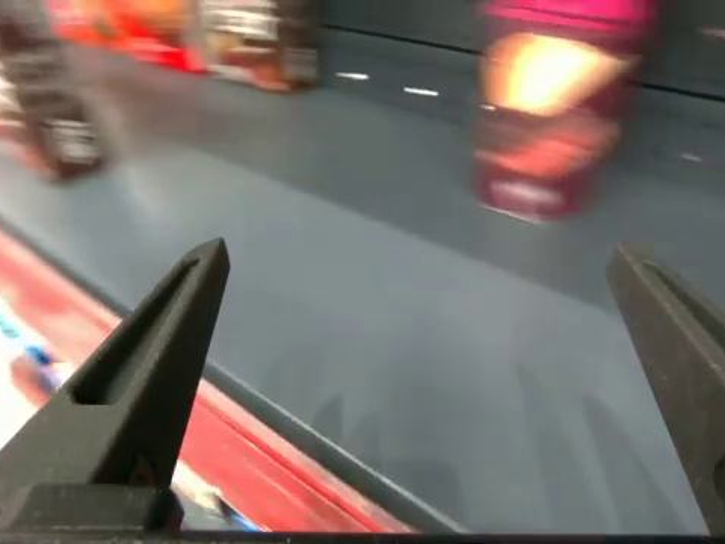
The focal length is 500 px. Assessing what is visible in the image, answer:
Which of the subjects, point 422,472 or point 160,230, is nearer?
point 422,472

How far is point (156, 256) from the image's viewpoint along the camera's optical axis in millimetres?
311

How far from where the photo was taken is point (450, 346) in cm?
25.4

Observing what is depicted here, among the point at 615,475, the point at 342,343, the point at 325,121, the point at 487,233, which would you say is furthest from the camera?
the point at 325,121

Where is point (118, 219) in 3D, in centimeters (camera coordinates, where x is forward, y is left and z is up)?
(34.1, 16.4, 3.5)

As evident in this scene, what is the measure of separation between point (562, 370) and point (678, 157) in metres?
0.236

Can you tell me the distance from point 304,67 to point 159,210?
0.238 meters

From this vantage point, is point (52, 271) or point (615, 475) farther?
point (52, 271)

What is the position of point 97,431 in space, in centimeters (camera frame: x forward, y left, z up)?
(7.2, 3.8, -2.3)

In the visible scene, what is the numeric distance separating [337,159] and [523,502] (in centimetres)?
28.7

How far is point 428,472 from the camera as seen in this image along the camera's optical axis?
0.205m

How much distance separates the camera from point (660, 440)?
21.3 cm

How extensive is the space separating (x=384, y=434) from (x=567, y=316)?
4.96 inches

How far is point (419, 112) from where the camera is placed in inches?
17.96

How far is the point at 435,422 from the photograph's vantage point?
222mm

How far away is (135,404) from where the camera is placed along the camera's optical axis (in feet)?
0.255

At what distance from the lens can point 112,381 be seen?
8.6 centimetres

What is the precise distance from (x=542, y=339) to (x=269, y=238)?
17.9 cm

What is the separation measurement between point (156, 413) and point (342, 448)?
14.3 centimetres

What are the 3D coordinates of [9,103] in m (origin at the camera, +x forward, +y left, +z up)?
(0.343, 0.237, 0.114)

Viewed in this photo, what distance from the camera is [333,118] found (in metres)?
0.454

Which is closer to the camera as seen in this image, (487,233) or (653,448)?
(653,448)

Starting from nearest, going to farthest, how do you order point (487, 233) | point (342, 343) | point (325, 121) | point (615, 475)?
point (615, 475)
point (342, 343)
point (487, 233)
point (325, 121)
